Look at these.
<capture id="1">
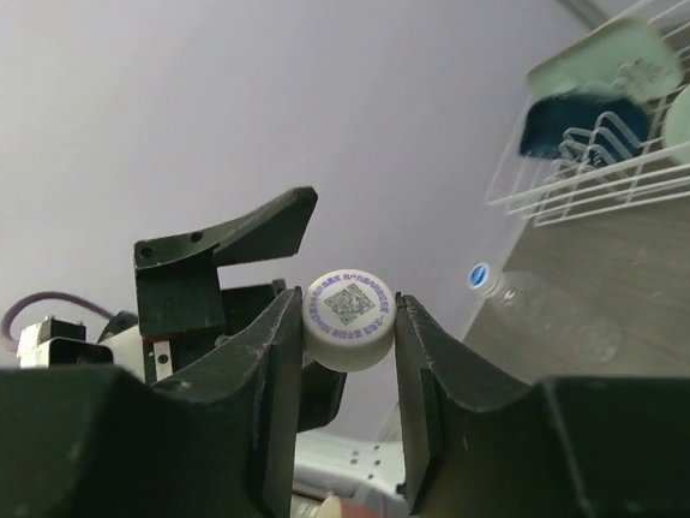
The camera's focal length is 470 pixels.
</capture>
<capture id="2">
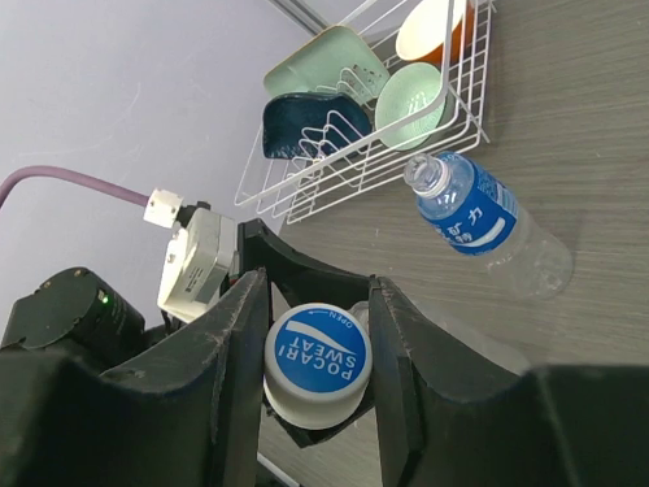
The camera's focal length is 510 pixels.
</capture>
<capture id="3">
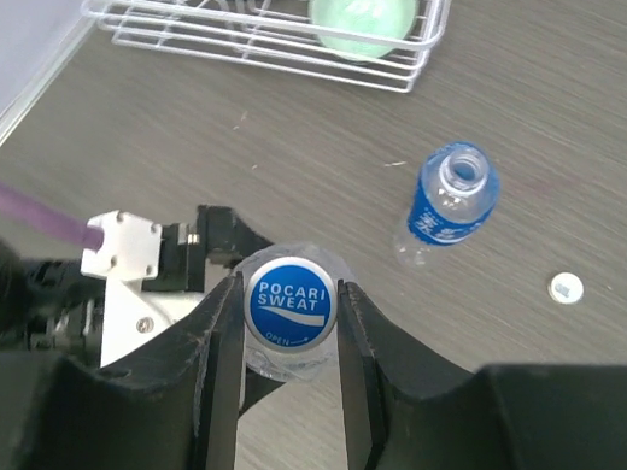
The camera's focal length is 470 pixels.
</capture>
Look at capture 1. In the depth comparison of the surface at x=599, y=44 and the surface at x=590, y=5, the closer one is the surface at x=599, y=44.
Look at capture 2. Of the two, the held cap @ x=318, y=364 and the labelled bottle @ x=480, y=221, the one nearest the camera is the held cap.
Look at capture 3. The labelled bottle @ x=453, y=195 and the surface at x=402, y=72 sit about 27 centimetres from each other.
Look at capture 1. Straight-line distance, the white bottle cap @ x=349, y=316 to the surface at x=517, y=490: 11 centimetres.
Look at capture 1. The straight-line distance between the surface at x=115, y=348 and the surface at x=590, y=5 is 93 centimetres.
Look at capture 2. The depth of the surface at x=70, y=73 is 74 centimetres.
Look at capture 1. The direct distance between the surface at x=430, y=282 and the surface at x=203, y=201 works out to 42 centimetres.
